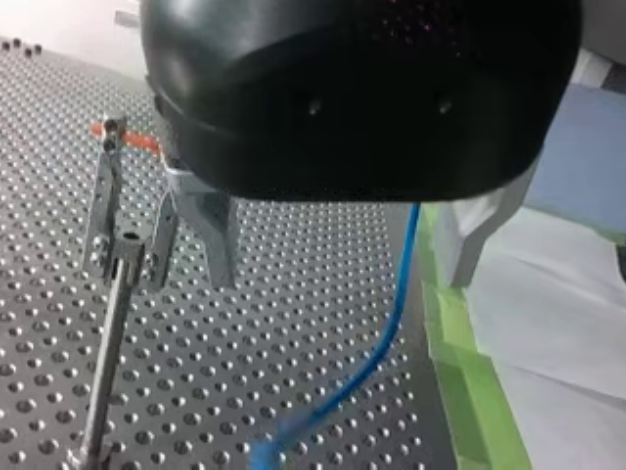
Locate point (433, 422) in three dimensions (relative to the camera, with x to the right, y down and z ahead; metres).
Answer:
(0.075, 0.117, 0.372)

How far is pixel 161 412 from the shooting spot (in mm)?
315

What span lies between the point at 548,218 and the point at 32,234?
0.696m

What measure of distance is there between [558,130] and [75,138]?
0.858 metres

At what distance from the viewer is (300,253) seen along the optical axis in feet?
1.695

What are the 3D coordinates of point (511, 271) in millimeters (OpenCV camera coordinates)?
(212, 39, 645)

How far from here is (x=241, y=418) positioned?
326mm

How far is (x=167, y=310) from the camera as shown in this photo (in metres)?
0.390

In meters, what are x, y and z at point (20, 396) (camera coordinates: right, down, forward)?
(-0.147, 0.081, 0.292)

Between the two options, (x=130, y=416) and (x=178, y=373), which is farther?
(x=178, y=373)

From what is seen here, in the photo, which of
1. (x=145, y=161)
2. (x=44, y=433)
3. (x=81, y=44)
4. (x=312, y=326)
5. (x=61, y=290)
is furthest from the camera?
(x=81, y=44)

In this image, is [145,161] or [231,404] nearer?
[231,404]

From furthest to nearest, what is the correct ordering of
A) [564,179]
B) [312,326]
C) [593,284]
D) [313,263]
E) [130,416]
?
[564,179] → [593,284] → [313,263] → [312,326] → [130,416]

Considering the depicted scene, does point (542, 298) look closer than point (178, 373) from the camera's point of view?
No

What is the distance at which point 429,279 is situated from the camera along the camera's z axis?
54.9 cm

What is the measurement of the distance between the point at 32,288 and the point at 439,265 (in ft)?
1.211

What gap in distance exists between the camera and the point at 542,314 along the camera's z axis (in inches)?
22.65

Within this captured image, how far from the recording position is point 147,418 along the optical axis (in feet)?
1.000

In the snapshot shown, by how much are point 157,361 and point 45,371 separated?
0.061 m

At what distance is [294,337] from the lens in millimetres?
405

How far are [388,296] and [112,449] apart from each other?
274mm

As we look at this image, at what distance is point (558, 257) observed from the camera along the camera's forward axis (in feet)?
2.454

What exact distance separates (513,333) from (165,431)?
32.3cm
